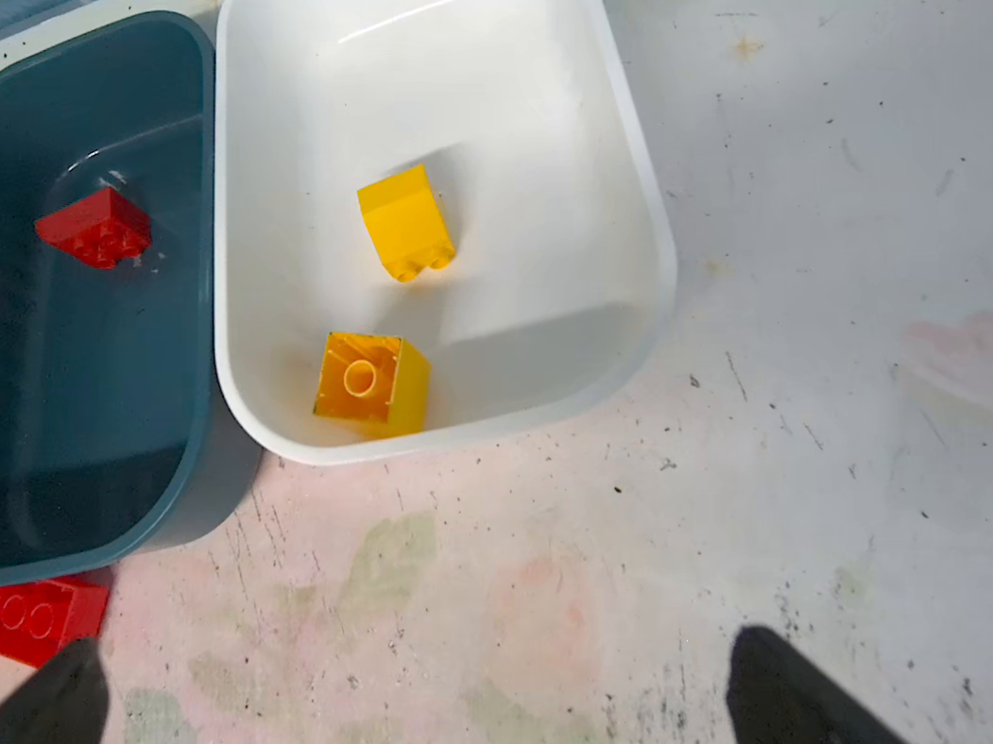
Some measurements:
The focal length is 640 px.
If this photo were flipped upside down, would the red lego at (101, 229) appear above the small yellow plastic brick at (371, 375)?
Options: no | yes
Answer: no
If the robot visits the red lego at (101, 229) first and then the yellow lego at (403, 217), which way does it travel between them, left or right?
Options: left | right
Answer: right
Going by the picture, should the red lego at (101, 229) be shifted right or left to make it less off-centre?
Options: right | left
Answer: right
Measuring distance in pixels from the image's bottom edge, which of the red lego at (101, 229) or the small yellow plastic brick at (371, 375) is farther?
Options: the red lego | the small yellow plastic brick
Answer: the red lego
